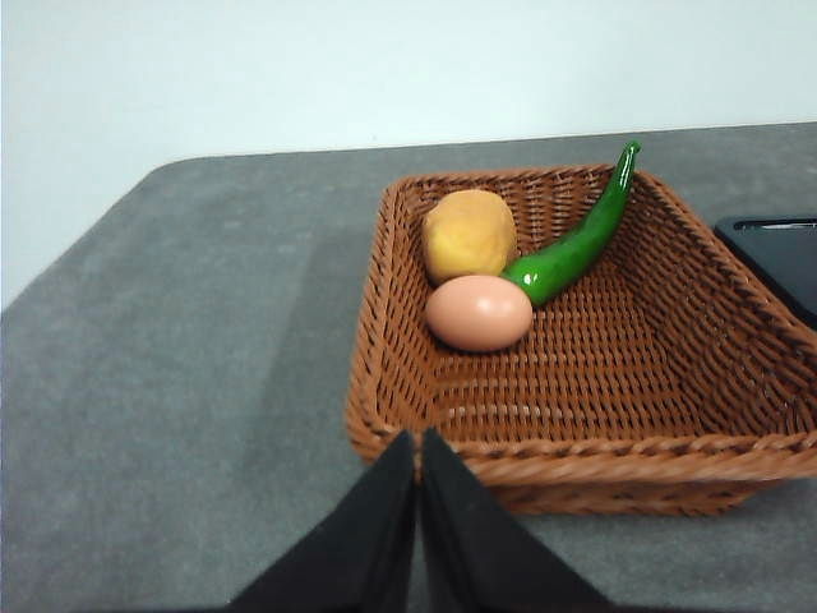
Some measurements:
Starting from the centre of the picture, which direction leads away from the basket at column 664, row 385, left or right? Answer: left
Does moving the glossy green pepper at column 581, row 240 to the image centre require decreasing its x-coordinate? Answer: yes
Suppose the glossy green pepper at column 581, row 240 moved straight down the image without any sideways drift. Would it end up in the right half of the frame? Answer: yes
